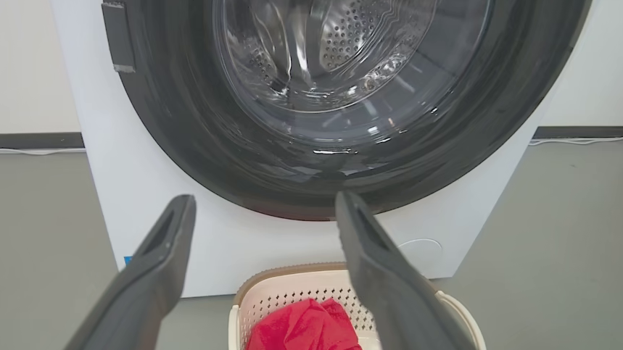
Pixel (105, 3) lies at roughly 33.0 centimeters from the camera.
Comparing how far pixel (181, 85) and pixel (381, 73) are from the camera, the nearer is pixel (181, 85).
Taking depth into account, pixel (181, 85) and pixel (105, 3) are 11.0 centimeters apart.
